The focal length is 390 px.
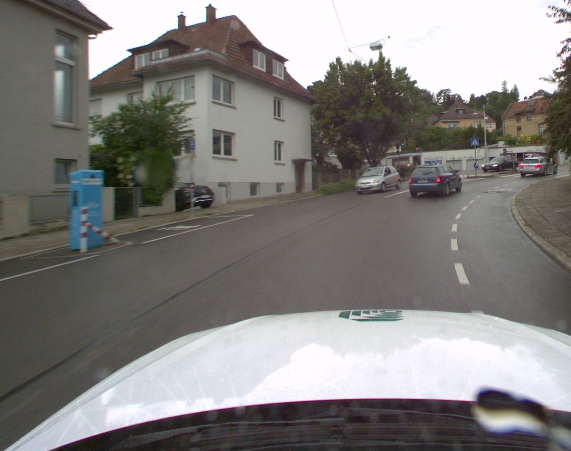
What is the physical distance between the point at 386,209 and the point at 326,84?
821 inches

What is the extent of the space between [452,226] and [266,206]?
1088 cm

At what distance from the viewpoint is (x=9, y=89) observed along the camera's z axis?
518 inches

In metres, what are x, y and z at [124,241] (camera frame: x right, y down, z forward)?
(-3.81, 0.29, 10.83)

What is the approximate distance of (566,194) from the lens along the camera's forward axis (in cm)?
1236

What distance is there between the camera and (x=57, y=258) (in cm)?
933

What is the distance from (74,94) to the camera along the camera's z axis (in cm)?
1521

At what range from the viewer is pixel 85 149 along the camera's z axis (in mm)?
15598

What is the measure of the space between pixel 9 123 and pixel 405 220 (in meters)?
12.1

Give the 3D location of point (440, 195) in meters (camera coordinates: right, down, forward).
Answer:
(7.01, -1.27, 16.52)

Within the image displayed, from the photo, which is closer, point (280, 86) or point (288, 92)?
point (280, 86)

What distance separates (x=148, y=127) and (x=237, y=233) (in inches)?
361

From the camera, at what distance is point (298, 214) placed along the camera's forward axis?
13.1 metres

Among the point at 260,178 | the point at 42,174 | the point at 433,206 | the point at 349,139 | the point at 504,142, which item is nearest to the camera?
the point at 433,206

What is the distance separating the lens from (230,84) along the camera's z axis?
2275 cm

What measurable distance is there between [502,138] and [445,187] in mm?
58937

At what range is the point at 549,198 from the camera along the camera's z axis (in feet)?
38.4

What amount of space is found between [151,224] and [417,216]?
28.4 feet

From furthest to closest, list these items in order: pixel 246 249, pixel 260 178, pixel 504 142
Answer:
pixel 504 142
pixel 260 178
pixel 246 249

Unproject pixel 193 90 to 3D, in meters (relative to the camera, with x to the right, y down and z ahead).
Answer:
(-4.96, -7.46, 22.27)

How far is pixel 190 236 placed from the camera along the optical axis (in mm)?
10632

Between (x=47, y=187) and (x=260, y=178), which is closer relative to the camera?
(x=47, y=187)
